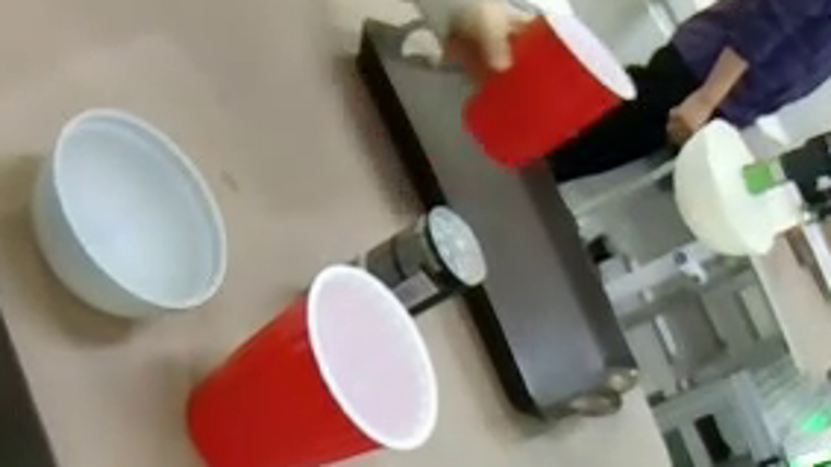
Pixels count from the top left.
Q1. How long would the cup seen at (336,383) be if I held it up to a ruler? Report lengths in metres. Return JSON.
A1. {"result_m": 0.122}

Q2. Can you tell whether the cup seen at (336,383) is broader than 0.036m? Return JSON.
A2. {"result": true}

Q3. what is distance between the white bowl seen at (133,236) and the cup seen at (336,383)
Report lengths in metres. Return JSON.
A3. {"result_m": 0.151}

